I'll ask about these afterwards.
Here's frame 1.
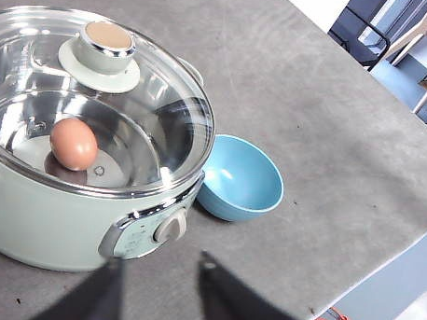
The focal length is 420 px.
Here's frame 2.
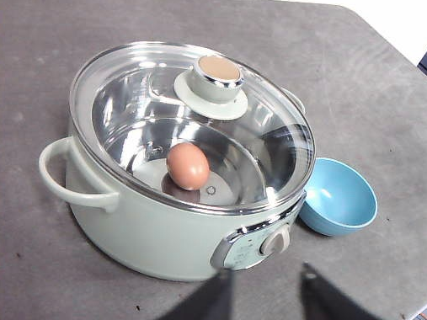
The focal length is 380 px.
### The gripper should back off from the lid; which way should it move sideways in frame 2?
right

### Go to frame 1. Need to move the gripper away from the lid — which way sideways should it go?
right

